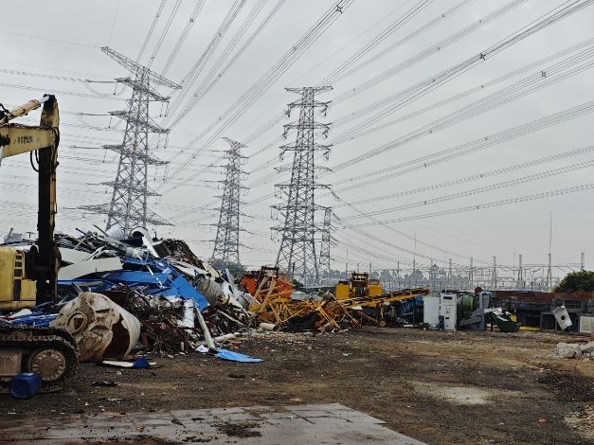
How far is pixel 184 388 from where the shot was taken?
10.2 meters

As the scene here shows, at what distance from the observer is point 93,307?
40.0 feet

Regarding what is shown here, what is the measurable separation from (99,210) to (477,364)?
128 feet

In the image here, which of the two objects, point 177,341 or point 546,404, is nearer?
point 546,404

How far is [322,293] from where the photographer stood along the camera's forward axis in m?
32.1

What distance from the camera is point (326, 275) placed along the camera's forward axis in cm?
5596

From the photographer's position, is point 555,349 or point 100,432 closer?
point 100,432

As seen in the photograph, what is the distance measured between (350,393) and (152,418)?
3771mm

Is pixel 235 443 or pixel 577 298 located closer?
pixel 235 443

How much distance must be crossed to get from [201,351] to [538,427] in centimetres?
879

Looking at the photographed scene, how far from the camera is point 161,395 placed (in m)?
9.53

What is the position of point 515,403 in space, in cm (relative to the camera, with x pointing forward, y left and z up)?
(948, -346, -287)

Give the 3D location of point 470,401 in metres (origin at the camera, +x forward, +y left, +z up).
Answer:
(9.56, -2.74, -2.85)

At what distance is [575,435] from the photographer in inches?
293

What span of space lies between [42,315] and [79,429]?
753 cm

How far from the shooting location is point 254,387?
34.7 ft

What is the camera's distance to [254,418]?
25.4 ft

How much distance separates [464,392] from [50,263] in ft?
23.5

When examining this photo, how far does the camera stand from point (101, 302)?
1232 cm

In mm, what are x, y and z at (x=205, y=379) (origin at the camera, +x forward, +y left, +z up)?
(11295, 1628, -2817)

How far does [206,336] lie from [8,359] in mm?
6876

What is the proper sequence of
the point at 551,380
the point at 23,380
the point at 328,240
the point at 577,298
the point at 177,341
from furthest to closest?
the point at 328,240 → the point at 577,298 → the point at 177,341 → the point at 551,380 → the point at 23,380

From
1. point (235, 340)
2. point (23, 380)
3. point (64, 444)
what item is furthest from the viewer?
point (235, 340)
